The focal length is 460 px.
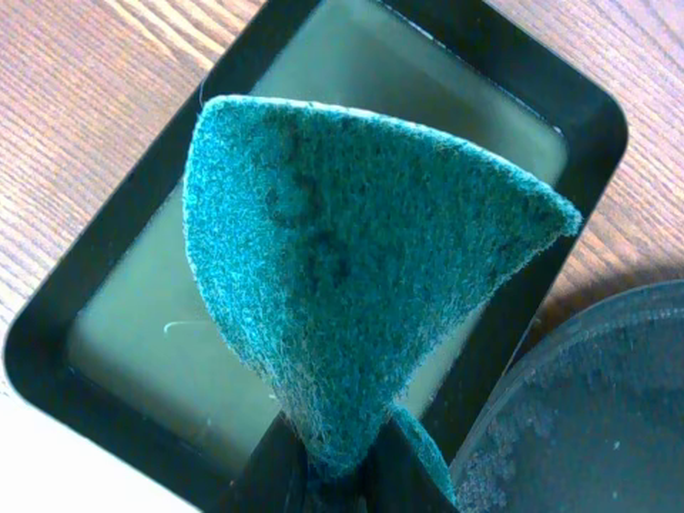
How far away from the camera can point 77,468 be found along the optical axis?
212 mm

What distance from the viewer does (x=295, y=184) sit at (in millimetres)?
68

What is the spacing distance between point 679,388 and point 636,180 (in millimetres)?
124

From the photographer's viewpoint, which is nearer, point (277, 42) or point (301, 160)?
point (301, 160)

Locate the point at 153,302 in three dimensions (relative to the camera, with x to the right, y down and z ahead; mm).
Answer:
(-93, 23, 225)

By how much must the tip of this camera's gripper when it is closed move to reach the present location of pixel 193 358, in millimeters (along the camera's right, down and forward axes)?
(-71, 16, 130)

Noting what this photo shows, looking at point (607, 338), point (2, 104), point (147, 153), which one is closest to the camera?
point (147, 153)

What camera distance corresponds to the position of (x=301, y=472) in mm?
71

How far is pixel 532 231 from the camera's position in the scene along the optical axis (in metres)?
0.072

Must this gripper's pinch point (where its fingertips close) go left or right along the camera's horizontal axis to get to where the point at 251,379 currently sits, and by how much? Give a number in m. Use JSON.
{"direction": "left", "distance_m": 0.043}

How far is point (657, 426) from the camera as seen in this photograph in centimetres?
26.1

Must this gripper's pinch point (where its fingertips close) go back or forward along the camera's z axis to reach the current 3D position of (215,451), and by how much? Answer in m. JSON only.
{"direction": "forward", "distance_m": 0.127}

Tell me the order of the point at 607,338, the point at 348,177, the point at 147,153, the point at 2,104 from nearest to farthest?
the point at 348,177 < the point at 147,153 < the point at 2,104 < the point at 607,338

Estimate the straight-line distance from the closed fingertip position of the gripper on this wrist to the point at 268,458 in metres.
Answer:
0.030

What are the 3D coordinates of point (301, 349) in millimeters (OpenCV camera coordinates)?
(-6, 14, 71)

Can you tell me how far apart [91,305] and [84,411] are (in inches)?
1.92

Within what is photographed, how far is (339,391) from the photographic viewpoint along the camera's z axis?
0.231 ft

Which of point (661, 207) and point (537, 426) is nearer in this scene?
point (537, 426)

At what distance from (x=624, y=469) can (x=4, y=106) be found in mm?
378

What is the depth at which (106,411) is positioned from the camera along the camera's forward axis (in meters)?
0.210

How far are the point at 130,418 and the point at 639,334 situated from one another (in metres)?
0.276

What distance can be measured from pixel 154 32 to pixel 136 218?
0.103 metres

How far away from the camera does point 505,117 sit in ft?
0.876

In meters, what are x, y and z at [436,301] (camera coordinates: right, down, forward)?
(0.014, 0.007, 0.071)

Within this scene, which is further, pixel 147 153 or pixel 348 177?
pixel 147 153

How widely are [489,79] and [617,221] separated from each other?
11.4 cm

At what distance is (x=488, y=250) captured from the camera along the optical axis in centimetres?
7.1
